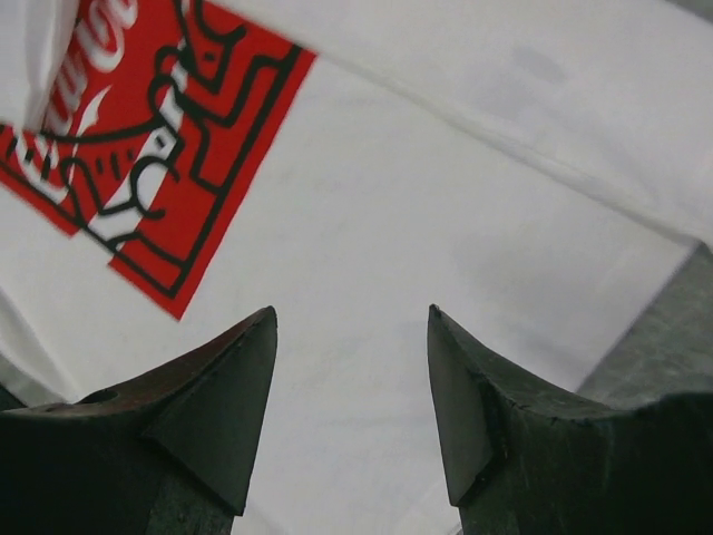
How far does the surface at 74,309 lie from the point of view of this shot in centimeters? Just the number.
32.7

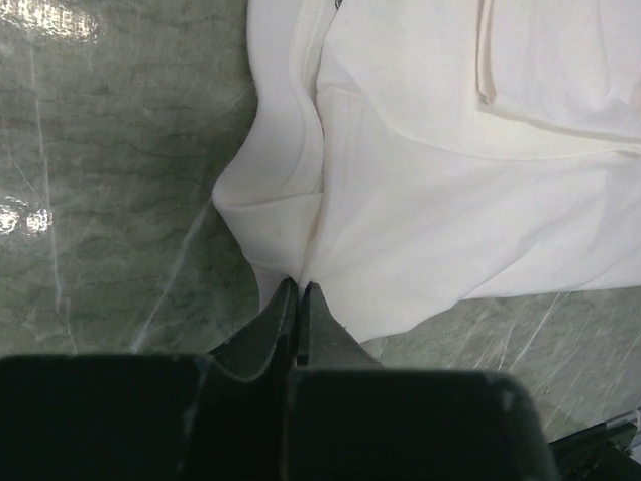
How far does the surface at 404,241 lie from the point of view of this shot in centimeters? Just the number.
19.7

